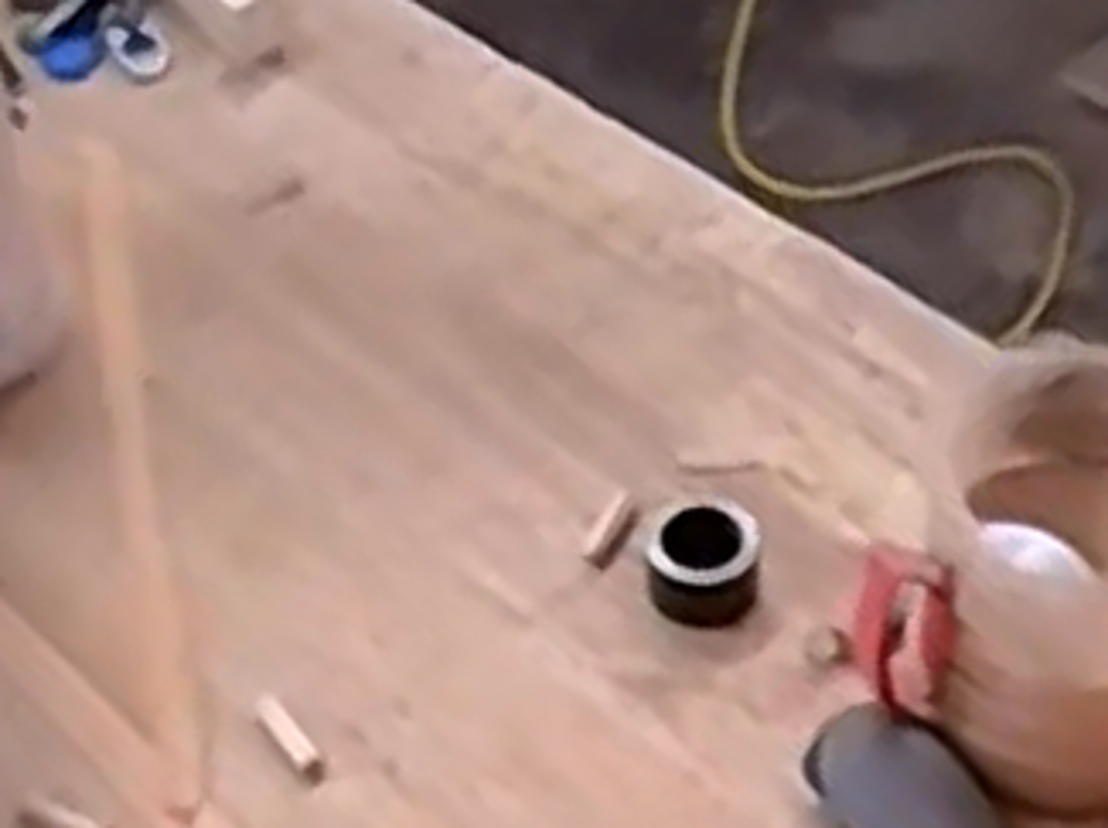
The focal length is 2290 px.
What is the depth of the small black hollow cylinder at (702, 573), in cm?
93.5
